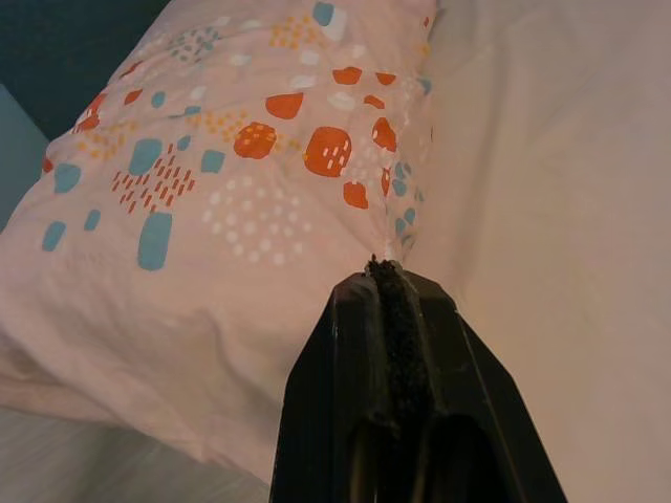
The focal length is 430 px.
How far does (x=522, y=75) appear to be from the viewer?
1.768ft

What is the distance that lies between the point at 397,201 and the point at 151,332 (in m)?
0.19

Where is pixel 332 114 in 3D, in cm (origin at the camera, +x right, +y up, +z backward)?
(-0.2, 9.8, -32.3)

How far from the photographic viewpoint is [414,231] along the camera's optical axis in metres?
0.34

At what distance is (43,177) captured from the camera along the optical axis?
0.34 m

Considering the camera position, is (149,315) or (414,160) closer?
(149,315)

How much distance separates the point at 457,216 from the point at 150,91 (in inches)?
11.80

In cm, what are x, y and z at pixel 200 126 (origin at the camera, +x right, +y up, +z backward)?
(-9.6, 8.4, -30.2)

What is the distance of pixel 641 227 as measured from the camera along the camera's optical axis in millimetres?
394

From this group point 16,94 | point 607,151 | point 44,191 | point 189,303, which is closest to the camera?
point 189,303

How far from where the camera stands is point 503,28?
0.61 meters

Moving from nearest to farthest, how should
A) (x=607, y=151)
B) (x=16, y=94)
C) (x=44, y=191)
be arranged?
(x=44, y=191), (x=607, y=151), (x=16, y=94)

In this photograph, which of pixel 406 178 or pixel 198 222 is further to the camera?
pixel 406 178

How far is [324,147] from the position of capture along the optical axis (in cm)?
31.0

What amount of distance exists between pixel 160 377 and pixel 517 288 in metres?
0.29

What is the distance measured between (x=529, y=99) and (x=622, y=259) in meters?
0.23

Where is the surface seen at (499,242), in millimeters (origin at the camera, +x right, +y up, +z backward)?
(155, 2, -400)

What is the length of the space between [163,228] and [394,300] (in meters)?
0.23

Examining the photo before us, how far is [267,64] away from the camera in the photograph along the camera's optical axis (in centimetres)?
34.8

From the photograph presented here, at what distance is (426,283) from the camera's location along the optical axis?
87mm

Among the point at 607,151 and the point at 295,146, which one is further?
the point at 607,151

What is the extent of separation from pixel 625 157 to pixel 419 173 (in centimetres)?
24.4

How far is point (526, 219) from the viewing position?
1.352 feet
